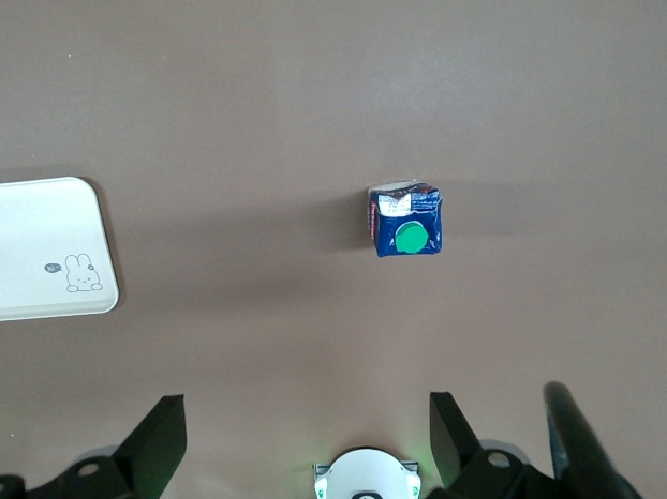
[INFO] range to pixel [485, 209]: 0.611 m.
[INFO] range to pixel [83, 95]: 0.593 m.
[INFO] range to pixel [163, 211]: 0.631 m.
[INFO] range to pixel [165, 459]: 0.132 m.
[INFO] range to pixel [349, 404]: 0.702 m.
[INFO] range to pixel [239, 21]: 0.561 m.
